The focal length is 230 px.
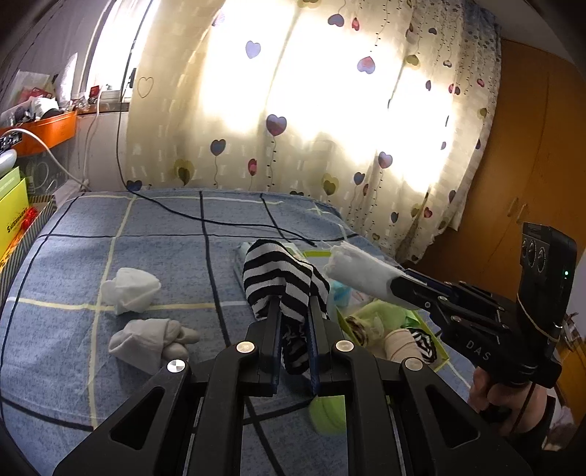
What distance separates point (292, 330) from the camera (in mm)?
109

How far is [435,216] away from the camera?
864 mm

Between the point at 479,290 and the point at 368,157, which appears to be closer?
the point at 479,290

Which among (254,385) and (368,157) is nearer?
(254,385)

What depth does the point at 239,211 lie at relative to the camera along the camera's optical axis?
1.692 ft

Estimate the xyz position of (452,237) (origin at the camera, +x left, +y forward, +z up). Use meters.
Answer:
(-0.782, 0.893, 0.041)

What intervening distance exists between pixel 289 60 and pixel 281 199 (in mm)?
415

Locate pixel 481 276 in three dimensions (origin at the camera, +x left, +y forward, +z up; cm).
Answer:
(-86.1, 74.2, -14.0)

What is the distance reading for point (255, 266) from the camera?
11.8 cm

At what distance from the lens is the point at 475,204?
30.88 inches

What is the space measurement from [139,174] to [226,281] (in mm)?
400

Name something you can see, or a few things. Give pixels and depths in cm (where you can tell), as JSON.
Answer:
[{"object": "black cable", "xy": [230, 224]}, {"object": "bed", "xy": [66, 256]}, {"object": "black-and-white striped sock", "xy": [282, 278], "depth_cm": 10.9}]

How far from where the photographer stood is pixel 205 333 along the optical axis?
241 millimetres

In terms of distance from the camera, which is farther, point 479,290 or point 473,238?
point 473,238

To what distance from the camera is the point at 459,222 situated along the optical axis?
85.6 centimetres

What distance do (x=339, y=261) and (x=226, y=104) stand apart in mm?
498

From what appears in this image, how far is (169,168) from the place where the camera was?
1.621 feet

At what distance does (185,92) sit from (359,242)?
55.7 centimetres
